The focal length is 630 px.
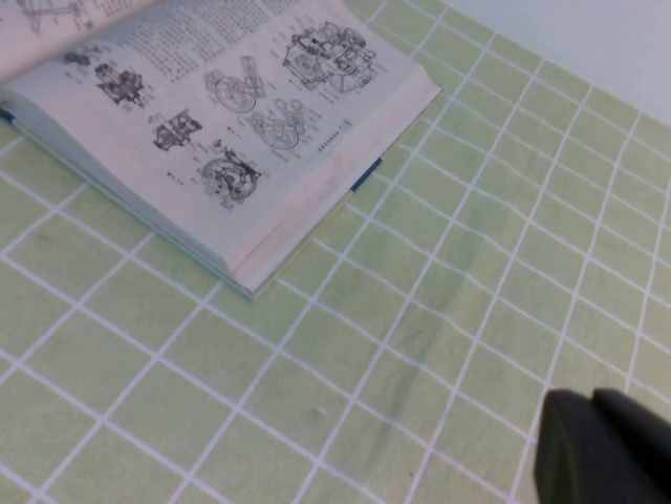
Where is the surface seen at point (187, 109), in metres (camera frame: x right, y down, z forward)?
(-0.090, -0.096, 0.395)

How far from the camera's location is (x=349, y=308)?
37.1 centimetres

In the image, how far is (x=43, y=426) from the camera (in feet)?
0.94

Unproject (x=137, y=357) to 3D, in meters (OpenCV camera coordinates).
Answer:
(-0.097, 0.046, 0.318)

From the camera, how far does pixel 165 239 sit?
0.36 metres

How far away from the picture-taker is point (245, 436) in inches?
12.25

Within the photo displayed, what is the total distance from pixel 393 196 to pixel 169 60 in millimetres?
170

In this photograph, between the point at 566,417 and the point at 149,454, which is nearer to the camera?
the point at 566,417

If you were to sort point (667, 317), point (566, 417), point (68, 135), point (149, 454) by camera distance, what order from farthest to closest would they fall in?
point (667, 317) > point (68, 135) > point (149, 454) > point (566, 417)

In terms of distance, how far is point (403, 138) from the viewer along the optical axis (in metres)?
0.47

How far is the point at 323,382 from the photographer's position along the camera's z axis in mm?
339

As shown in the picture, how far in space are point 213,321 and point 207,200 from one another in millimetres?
75

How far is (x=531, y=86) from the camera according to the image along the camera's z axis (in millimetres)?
550

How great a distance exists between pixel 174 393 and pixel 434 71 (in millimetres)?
348

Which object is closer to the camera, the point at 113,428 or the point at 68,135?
the point at 113,428

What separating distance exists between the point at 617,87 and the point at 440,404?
14.75 inches

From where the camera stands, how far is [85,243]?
1.131 ft

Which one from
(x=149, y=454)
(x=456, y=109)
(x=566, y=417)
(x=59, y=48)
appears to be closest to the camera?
(x=566, y=417)

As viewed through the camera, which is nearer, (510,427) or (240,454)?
(240,454)

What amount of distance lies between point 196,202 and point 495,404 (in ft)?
0.68

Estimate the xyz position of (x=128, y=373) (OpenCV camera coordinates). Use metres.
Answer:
(-0.100, 0.053, 0.312)

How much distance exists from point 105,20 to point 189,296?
203mm

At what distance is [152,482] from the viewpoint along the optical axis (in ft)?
0.94
